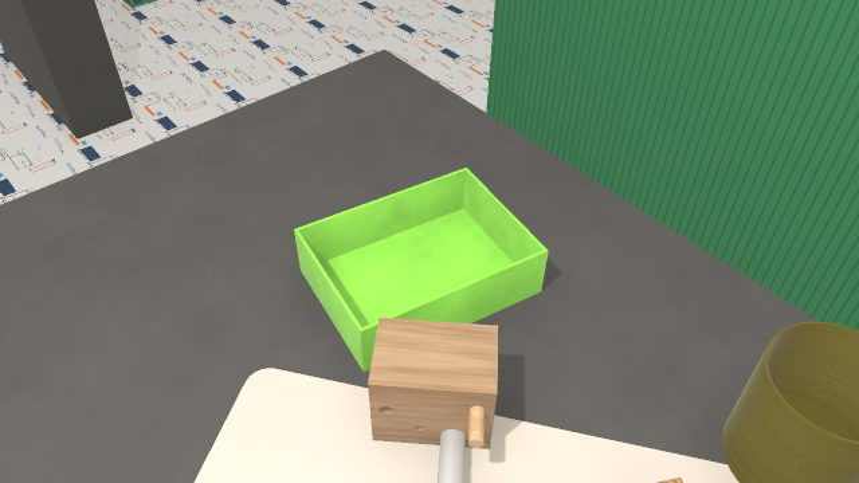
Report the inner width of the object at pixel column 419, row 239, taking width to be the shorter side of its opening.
118 mm.
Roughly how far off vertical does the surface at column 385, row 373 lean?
90 degrees.
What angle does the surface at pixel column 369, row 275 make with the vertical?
90 degrees.
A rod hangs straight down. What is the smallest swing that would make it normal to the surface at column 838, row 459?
90 degrees.
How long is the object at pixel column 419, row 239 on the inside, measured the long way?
162 mm.
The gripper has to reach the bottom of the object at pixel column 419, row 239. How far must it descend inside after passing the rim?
46 mm.
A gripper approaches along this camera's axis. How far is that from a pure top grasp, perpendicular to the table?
46 degrees.
